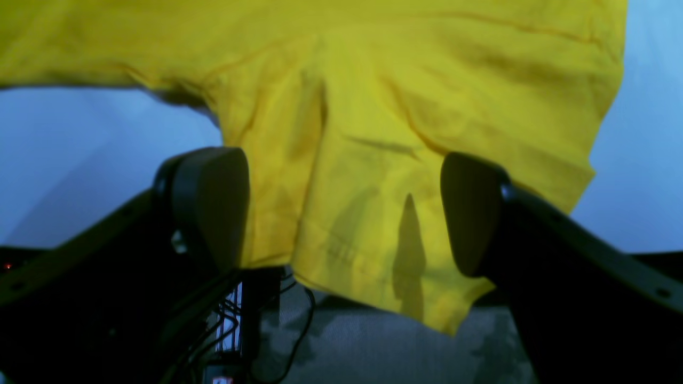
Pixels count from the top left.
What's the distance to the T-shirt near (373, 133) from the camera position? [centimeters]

12.8 centimeters.

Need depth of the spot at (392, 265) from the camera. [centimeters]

13.9 centimeters.

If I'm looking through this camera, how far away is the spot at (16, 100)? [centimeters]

12.4 centimeters.

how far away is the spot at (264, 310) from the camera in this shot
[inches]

31.6 inches.

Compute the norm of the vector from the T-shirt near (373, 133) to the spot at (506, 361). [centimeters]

105.9 centimeters.

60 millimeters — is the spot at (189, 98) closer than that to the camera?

No.

